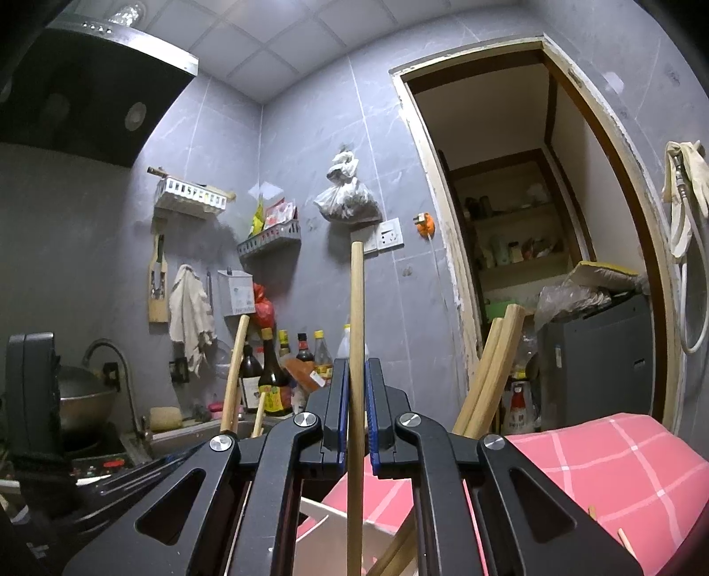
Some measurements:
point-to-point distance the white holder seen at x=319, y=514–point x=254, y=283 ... 1.027 meters
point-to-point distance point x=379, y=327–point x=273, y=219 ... 0.561 meters
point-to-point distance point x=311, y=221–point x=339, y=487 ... 0.875 meters
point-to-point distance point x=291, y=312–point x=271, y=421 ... 0.424 meters
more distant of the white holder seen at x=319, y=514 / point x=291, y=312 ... point x=291, y=312
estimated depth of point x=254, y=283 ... 1.060 meters
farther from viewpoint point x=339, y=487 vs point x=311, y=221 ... point x=311, y=221
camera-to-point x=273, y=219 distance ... 0.973 meters
